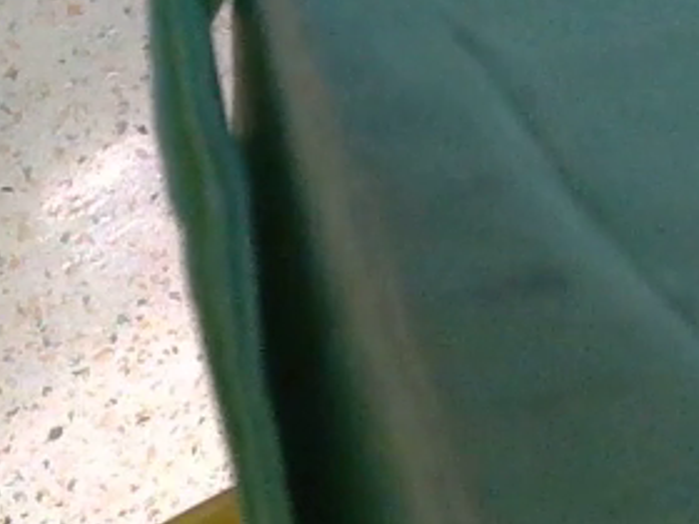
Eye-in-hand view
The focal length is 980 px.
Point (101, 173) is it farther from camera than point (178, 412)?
No
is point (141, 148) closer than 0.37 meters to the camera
Yes
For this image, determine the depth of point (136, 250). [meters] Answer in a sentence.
Its depth is about 0.224 meters.
